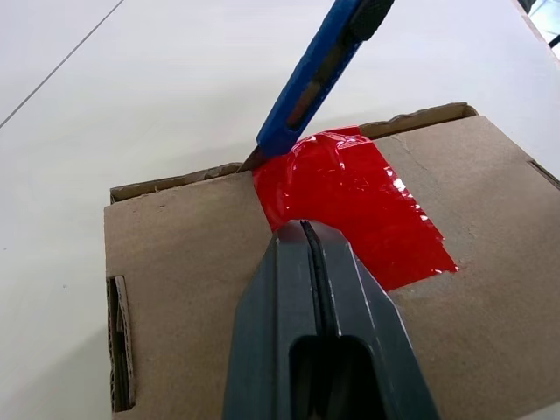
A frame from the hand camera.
1. Could you check which is nearer to the camera, the spot at pixel column 550, row 280 or the spot at pixel column 346, row 282?
the spot at pixel column 346, row 282
2. What distance separates the spot at pixel column 257, row 252 from the camera? Use inches. A rough figure will do.
approx. 4 inches
3. How far apart are the spot at pixel column 273, row 194 and the spot at pixel column 326, row 267 in real space, point to point? Use inches. A rough figure will do.
approx. 2 inches
4. Calculate the distance from the spot at pixel column 346, row 282 to the spot at pixel column 334, row 15. Use inches. A rough figure will do.
approx. 3 inches
5. Checking: how far is the spot at pixel column 550, row 280 from the spot at pixel column 257, row 252? Use inches. A rough figure will do.
approx. 3 inches
